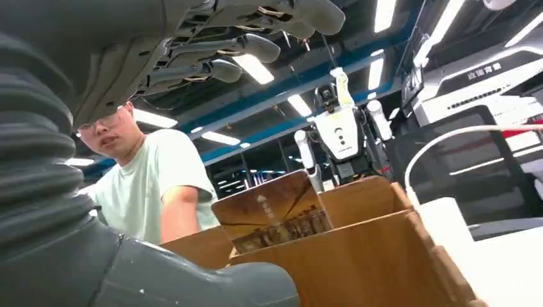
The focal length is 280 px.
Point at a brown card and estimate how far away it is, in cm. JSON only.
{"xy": [272, 214], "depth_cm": 13.8}
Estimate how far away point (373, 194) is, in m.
0.153
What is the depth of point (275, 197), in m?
0.135
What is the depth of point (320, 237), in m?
0.133
